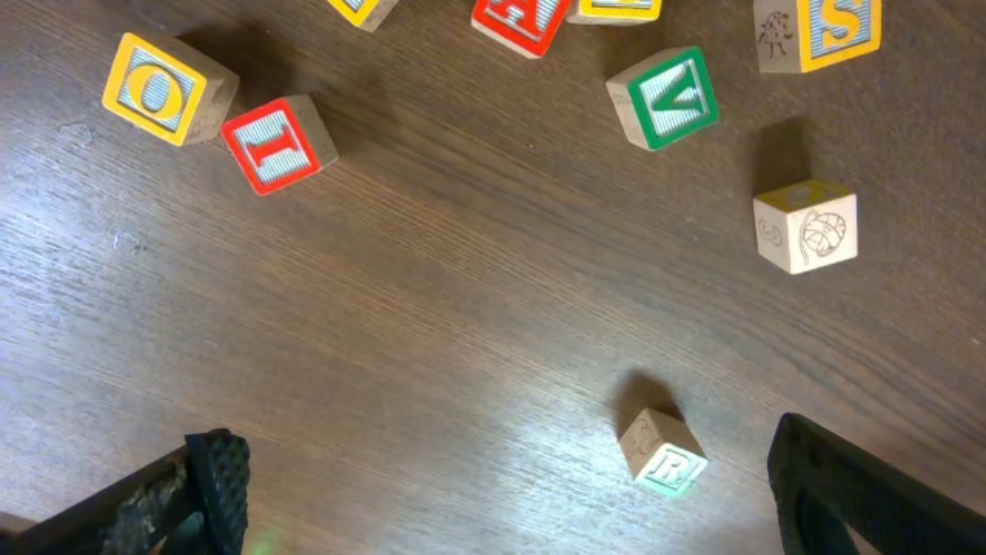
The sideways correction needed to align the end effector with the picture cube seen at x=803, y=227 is thirteen centimetres right.
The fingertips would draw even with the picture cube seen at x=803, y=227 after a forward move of thirteen centimetres.
